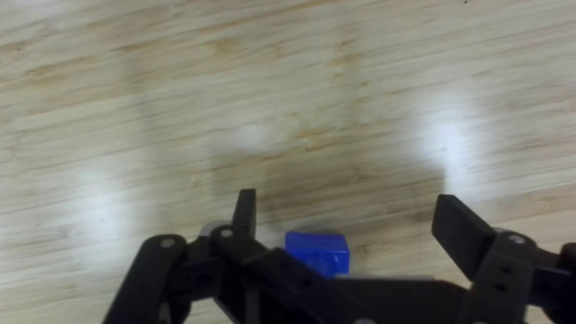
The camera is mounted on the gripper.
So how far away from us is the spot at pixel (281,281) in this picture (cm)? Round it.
8
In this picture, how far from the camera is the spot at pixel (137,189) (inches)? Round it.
7
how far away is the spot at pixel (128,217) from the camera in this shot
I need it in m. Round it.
0.18
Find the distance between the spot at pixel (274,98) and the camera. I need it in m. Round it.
0.16
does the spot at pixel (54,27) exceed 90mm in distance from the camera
yes
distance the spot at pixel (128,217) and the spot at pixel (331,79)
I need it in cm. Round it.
13
